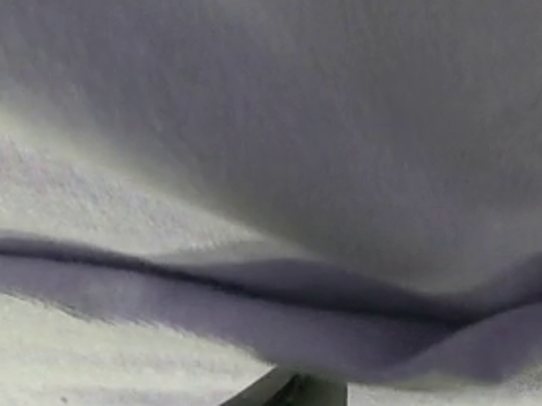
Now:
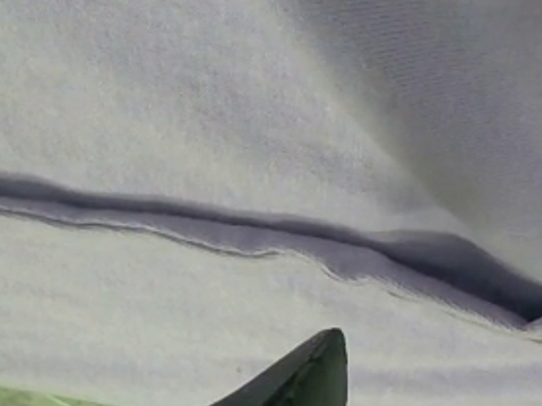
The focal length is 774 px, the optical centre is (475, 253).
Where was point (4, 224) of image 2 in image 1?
out of view
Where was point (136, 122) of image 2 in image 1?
out of view
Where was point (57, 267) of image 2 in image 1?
out of view
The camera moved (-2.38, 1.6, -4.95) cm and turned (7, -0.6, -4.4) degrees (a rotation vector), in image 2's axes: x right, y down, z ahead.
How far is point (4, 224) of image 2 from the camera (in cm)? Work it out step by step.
In image 1: out of view, so can't triangulate
Estimated depth: about 17.7 cm
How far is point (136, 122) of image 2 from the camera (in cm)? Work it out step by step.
In image 1: out of view, so can't triangulate
Estimated depth: about 14.6 cm
